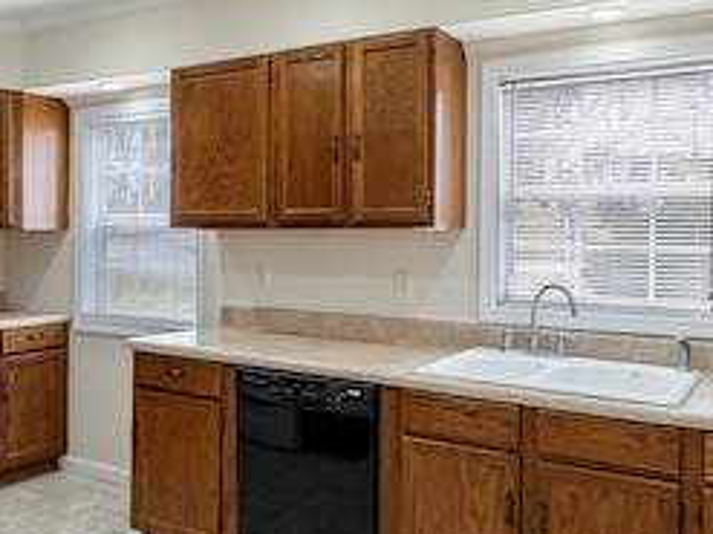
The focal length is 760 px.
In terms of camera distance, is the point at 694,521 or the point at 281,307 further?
the point at 281,307

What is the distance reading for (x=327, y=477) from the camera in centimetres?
288

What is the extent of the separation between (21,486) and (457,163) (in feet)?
10.2

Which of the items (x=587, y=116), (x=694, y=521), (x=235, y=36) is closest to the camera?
(x=694, y=521)

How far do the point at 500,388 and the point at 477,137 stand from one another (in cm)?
122

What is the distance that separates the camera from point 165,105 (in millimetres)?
4313

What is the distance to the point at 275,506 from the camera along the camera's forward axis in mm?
3034

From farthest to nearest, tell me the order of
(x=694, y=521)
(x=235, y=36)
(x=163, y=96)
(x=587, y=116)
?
(x=163, y=96)
(x=235, y=36)
(x=587, y=116)
(x=694, y=521)

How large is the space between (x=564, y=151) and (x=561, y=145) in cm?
3

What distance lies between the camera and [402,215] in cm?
306

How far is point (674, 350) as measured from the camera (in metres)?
2.79

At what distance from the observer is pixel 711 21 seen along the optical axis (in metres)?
2.71

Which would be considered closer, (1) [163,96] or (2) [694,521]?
(2) [694,521]

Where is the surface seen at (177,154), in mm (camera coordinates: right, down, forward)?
(-866, -556, 3676)

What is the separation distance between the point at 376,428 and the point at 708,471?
110 centimetres

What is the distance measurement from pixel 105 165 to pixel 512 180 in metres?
2.64

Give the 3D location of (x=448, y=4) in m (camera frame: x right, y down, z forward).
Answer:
(0.37, -1.06, 2.99)

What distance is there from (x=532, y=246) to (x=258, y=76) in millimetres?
1441

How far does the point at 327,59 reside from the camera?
3.22 meters

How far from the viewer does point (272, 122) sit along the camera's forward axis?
11.2ft

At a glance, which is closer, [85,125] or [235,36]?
[235,36]

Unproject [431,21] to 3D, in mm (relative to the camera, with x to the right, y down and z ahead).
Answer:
(307, -1004, 3028)

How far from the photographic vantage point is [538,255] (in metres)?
3.17
